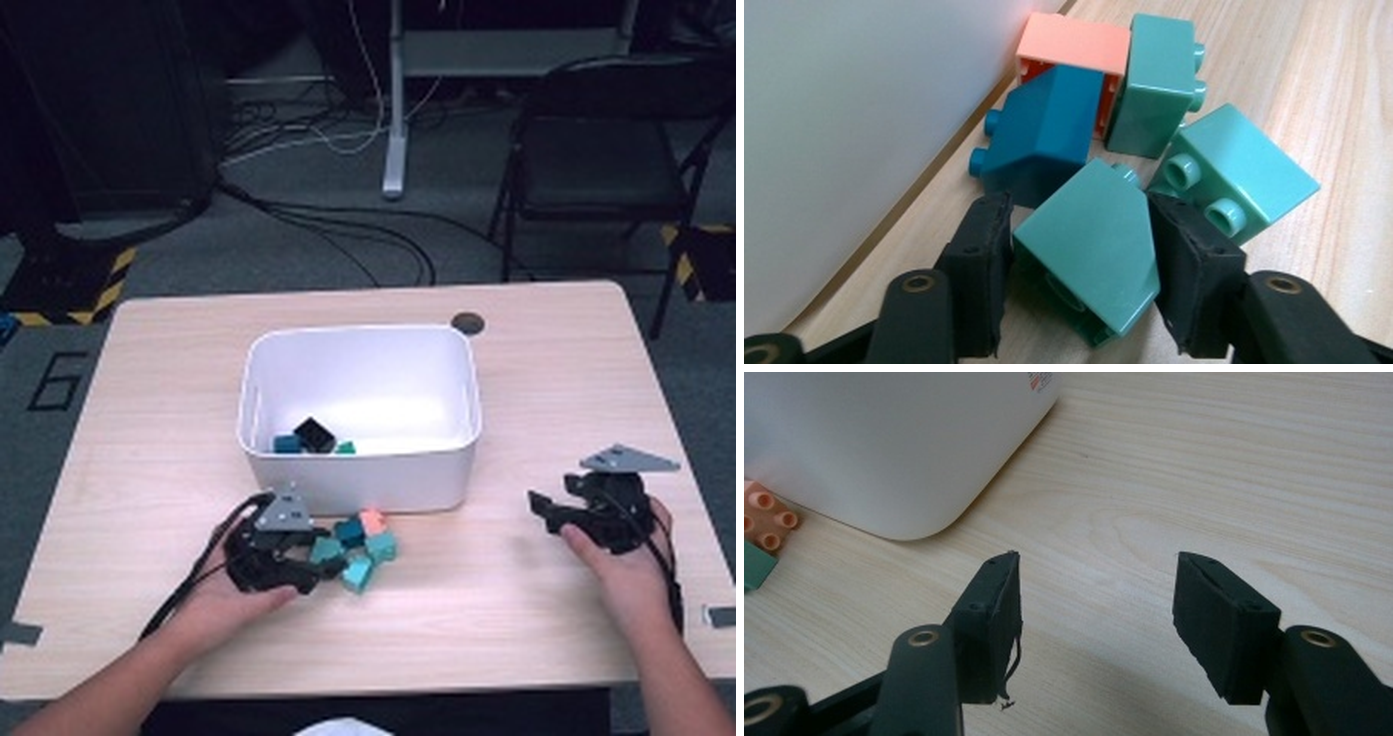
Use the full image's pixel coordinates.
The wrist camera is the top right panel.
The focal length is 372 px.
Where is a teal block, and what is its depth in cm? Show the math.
Position in the image: (1088, 248)
Opposite edges: (1052, 197), (1148, 303)
Size in the image = sqrt((1148 - 1052)^2 + (303 - 197)^2) = 143 px
True size ≈ 2.9 cm
Depth = focal length * true size / size in the image = 372 * 2.9 / 143 = 7.5 cm
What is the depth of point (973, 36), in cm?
10.0
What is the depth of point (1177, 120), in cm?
11.0
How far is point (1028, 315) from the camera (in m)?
0.104
